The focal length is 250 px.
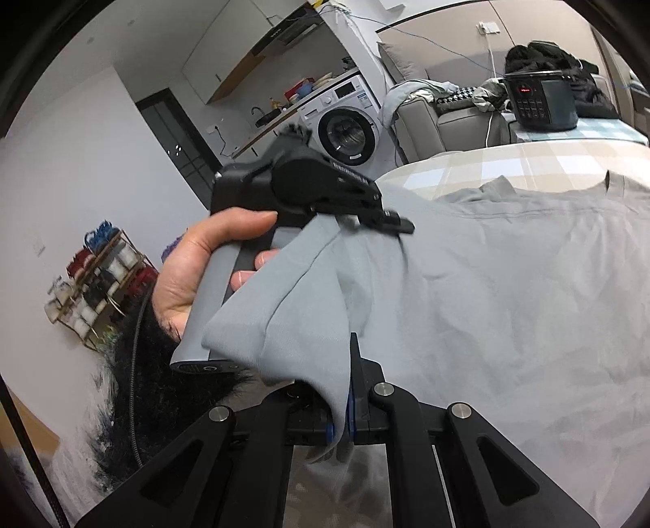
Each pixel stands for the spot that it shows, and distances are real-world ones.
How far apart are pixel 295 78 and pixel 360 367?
2891mm

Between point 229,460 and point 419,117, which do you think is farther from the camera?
point 419,117

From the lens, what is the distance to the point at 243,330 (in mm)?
82

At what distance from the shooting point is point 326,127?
5.832ft

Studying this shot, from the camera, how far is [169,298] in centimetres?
13.5

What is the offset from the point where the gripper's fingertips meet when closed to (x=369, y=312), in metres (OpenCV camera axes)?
(0.028, -0.008, 0.074)

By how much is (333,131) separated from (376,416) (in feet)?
7.097

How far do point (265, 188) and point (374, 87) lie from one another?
1.837 metres

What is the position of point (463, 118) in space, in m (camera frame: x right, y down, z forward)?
(0.775, -0.959, 1.111)

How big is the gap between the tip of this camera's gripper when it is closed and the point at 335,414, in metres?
0.054

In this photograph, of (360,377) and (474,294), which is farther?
(474,294)

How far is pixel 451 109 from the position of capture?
121.5cm

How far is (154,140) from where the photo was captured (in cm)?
148.1

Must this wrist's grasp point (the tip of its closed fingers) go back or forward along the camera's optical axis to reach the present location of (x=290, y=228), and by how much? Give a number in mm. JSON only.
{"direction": "forward", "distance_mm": 38}

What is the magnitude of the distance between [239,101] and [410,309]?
348.0 centimetres

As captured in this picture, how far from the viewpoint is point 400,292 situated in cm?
21.5

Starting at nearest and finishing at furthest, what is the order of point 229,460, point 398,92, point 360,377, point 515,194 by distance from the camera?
point 229,460, point 360,377, point 515,194, point 398,92

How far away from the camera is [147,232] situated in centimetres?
153.6

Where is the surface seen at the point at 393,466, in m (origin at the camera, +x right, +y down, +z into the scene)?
(0.015, 0.049, 0.050)

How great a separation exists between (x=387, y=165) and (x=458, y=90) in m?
0.869

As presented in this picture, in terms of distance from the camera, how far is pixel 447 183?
35.2cm

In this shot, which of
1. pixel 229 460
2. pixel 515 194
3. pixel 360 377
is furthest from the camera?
pixel 515 194

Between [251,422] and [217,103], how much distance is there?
3.657 m

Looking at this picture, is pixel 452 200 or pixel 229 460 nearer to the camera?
pixel 229 460

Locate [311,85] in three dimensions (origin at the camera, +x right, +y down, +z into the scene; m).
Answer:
(-0.196, -1.696, 1.696)

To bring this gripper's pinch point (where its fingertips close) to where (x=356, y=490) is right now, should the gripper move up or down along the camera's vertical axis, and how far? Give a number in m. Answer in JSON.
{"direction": "down", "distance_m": 0.098}

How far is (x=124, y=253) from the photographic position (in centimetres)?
129.0
